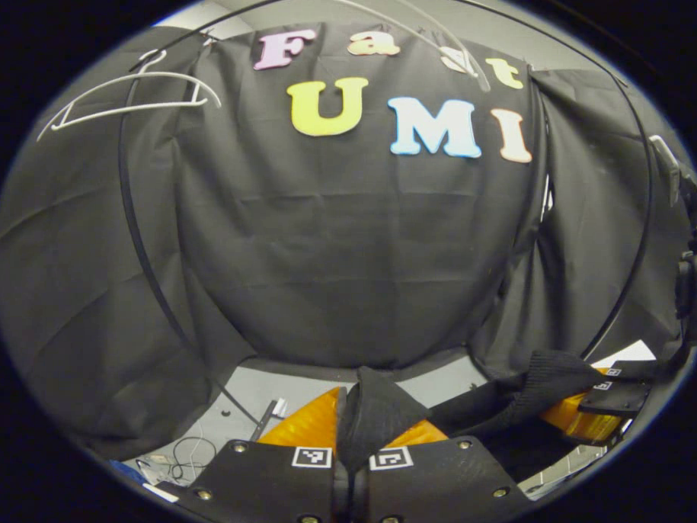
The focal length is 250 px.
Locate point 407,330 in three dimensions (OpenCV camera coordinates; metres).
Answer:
(0.268, 0.352, 1.034)

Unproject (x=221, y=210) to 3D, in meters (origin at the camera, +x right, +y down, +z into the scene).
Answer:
(-0.512, -0.237, 0.867)

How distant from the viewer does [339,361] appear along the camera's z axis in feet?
3.660

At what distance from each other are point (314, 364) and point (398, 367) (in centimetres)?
42.5

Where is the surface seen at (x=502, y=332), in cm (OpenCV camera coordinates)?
(72.4, 37.8, 93.6)

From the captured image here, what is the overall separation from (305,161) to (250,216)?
31.7 cm

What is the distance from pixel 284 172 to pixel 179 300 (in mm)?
722

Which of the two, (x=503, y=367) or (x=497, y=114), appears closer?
(x=497, y=114)

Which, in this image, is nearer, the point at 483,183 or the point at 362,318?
the point at 483,183

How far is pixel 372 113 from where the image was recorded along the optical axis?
0.742 meters

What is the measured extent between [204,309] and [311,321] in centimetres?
50.1

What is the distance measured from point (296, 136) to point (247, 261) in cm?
58.6

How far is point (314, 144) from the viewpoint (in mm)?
784

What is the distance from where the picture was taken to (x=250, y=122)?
30.03 inches

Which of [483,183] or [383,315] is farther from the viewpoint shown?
[383,315]

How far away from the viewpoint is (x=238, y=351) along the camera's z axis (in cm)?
110.2

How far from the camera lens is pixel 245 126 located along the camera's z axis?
767mm

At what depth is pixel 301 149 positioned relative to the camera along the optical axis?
79.3cm

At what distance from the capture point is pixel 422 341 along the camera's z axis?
3.497 feet

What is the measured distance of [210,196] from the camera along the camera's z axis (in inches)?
33.57

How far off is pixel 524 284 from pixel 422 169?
29.82 inches
